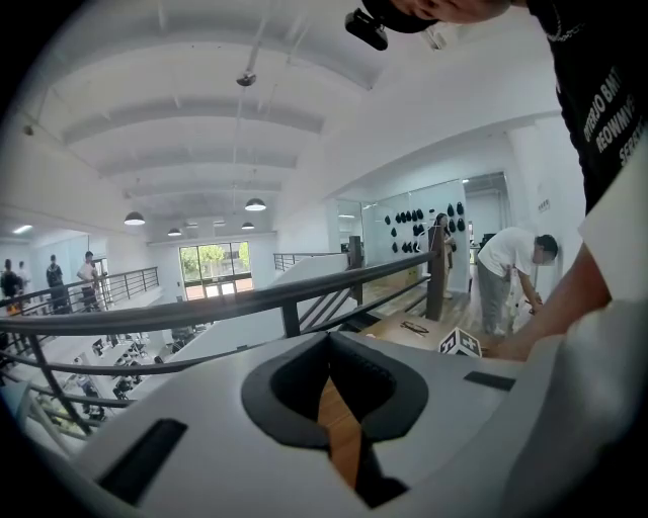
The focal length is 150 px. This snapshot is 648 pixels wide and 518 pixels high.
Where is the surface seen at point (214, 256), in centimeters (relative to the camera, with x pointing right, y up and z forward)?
(-464.8, 7.0, 550.0)

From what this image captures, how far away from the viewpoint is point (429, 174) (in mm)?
2629

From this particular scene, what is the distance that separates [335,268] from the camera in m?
2.514

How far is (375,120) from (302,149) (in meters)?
2.413

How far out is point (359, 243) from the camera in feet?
8.615

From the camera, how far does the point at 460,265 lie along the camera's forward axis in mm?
2629

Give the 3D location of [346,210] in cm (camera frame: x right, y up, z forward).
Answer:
(59.9, 141.0, 441.6)

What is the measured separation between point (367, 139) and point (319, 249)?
8.962ft

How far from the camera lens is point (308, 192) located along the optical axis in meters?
3.650

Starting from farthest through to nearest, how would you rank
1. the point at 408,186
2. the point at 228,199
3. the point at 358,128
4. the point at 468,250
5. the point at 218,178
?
1. the point at 228,199
2. the point at 218,178
3. the point at 408,186
4. the point at 468,250
5. the point at 358,128

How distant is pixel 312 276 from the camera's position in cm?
229.0

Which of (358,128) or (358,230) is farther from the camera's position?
(358,230)

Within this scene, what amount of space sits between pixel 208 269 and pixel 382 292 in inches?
257.46

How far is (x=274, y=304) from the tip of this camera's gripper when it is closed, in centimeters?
48.6

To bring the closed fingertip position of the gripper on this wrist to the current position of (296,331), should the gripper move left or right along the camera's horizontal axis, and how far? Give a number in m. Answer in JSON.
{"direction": "left", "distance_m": 0.135}

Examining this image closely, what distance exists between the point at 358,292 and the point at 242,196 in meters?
5.542

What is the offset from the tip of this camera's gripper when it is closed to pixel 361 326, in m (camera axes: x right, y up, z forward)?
(0.530, -0.988, 2.077)

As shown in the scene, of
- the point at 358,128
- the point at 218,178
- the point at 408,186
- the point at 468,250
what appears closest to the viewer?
the point at 358,128

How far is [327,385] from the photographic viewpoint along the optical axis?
1.294 feet

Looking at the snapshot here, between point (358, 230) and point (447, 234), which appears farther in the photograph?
point (358, 230)

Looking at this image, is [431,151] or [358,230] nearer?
[431,151]

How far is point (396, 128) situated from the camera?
154.2 centimetres

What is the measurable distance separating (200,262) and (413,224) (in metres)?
7.572

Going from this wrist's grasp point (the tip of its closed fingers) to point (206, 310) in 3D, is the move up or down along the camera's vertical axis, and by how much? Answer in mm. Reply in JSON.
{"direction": "down", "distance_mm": 118}

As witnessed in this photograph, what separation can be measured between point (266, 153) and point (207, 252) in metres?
4.581

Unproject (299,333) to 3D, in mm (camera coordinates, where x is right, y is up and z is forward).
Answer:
(-117, -321, 607)

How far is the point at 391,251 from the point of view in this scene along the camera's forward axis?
4.088 meters
